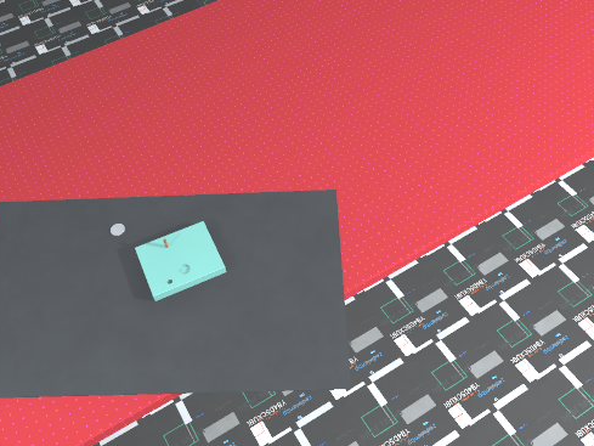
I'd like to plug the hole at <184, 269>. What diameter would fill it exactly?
about 1.9 centimeters
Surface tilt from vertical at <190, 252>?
about 90°
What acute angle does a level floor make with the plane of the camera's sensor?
about 35°
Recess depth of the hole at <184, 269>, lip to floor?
about 0.3 centimeters
